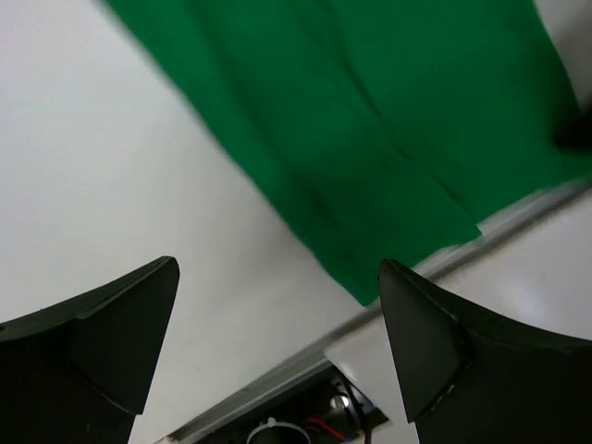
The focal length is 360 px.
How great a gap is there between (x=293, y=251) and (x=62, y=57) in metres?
0.201

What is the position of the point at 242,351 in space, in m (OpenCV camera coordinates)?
(-0.043, 0.117, 0.336)

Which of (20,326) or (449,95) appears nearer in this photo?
(20,326)

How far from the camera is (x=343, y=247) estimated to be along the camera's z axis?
11.22 inches

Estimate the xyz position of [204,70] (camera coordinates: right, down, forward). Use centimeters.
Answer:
(-5.2, -9.6, 22.5)

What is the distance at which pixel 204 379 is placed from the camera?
1.156 ft

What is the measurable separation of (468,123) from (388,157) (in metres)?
0.057

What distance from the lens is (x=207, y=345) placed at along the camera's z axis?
332 mm

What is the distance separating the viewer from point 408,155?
25.2 centimetres

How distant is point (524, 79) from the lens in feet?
0.757

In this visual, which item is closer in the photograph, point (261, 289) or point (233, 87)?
point (233, 87)

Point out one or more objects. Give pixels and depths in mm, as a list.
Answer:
- shirt (389, 120): 240 mm

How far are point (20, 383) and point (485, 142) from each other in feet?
0.894

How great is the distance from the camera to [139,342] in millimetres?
114

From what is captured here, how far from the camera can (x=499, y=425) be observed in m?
0.067

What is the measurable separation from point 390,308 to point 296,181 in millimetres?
147

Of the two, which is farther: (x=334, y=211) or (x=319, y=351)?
(x=319, y=351)

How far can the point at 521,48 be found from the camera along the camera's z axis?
22.3 centimetres
